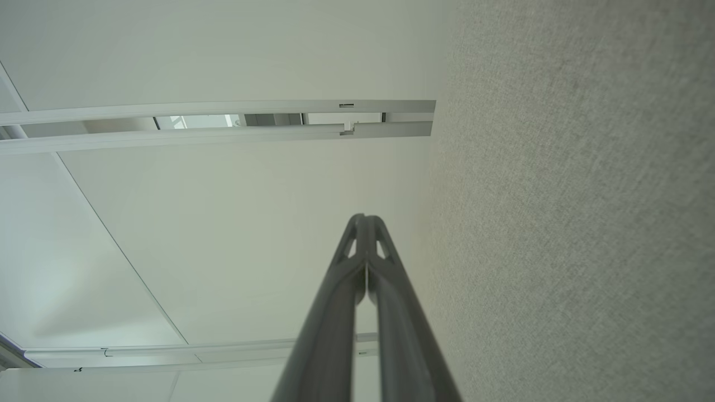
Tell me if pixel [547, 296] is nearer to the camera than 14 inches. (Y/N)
Y
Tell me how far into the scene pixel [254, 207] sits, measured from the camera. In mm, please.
approximately 808 millimetres
